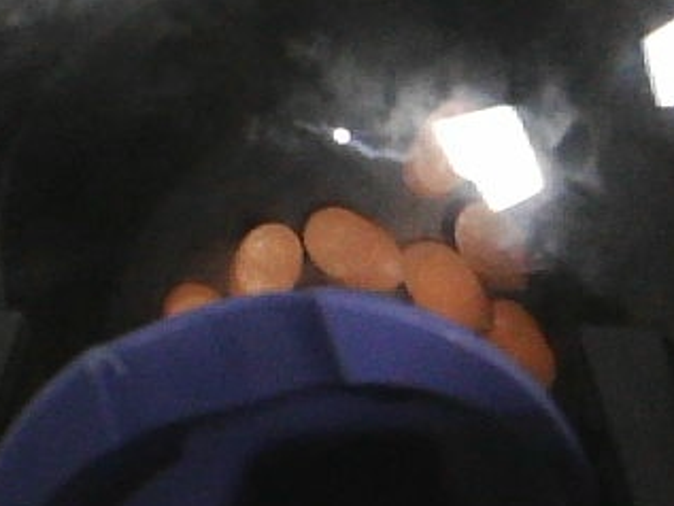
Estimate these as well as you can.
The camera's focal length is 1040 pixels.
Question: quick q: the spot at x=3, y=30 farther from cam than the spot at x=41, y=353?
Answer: no

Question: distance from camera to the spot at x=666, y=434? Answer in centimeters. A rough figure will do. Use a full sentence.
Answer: In this image, the depth of the spot at x=666, y=434 is roughly 9 centimeters.

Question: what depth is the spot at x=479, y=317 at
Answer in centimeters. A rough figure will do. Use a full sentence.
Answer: The camera sees the spot at x=479, y=317 at a depth of 24 centimeters.

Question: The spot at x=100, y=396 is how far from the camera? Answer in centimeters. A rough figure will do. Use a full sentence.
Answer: The distance between the camera and the spot at x=100, y=396 comes out to 8 centimeters.

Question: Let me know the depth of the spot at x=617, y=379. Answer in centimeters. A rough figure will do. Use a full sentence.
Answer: The depth of the spot at x=617, y=379 is 10 centimeters.

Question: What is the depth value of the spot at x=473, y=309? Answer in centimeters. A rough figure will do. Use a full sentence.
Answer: Relative to the camera, the spot at x=473, y=309 sits at a depth of 24 centimeters.

